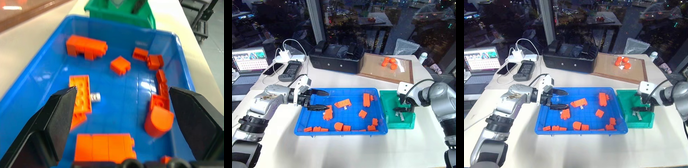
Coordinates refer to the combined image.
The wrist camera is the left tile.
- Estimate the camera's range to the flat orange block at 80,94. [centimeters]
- Estimated at 20.2 centimeters.
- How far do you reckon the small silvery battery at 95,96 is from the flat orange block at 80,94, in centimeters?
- 2.4 centimeters
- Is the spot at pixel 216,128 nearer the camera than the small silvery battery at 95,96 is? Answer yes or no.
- Yes
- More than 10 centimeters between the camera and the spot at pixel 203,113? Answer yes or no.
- No
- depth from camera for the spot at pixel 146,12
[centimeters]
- It's about 37.0 centimeters away.
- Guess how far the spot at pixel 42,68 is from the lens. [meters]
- I'd estimate 0.201 meters.
